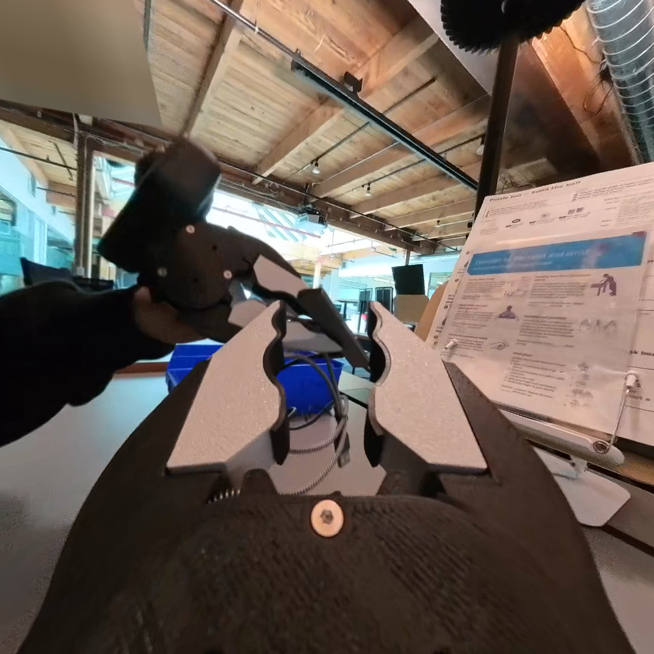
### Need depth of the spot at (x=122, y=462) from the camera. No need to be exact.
Roughly 6 cm.

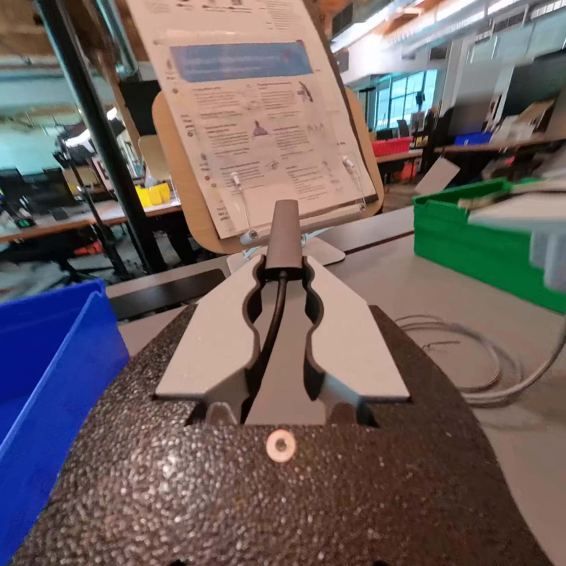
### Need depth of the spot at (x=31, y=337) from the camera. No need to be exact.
Roughly 25 cm.

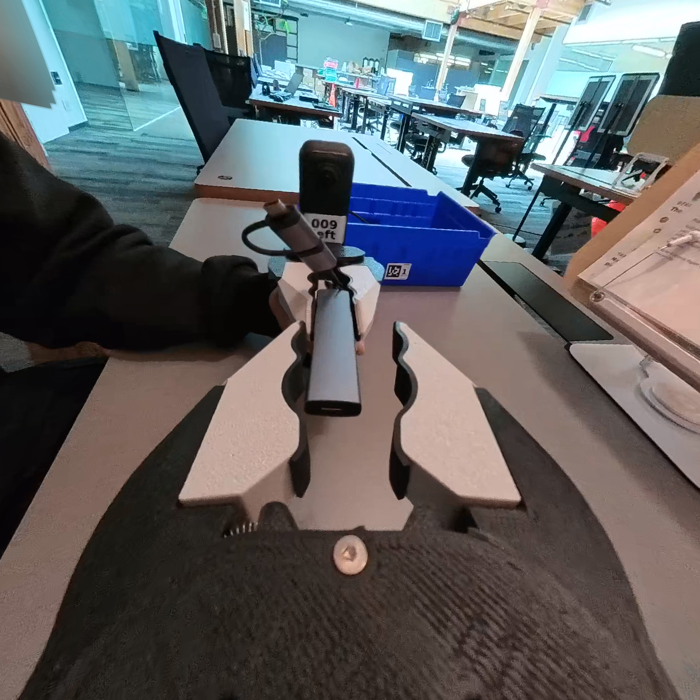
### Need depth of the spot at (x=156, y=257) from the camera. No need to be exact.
Roughly 32 cm.

